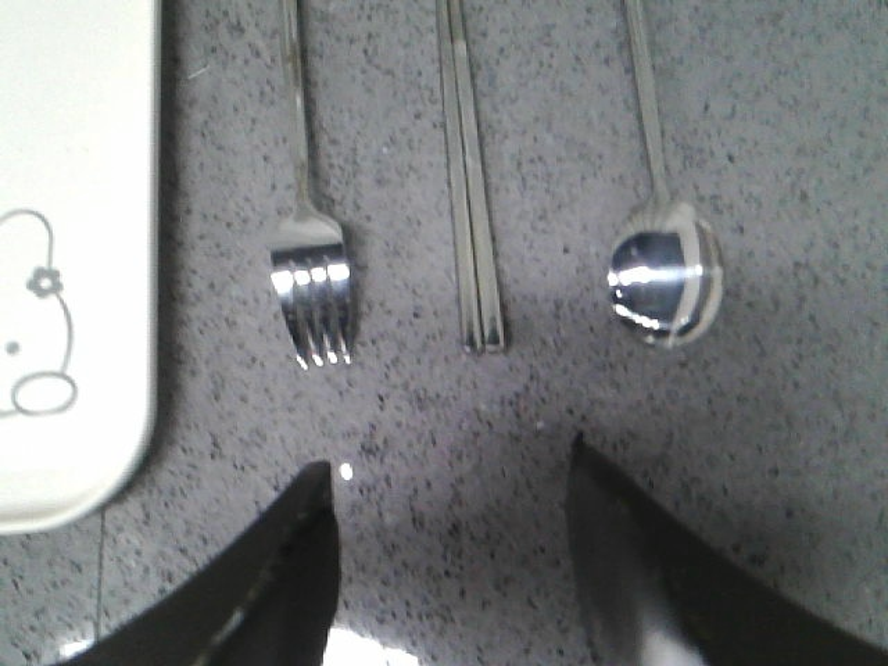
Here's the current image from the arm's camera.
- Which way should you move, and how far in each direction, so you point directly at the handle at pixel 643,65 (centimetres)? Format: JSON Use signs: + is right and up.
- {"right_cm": 7.0, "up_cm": 6.9}
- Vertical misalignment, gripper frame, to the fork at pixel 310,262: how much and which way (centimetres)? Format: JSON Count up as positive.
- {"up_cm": 1.0}
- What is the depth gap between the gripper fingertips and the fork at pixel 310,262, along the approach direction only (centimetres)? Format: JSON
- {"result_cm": 11.3}
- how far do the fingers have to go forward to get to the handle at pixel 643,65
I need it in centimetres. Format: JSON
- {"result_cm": 16.9}
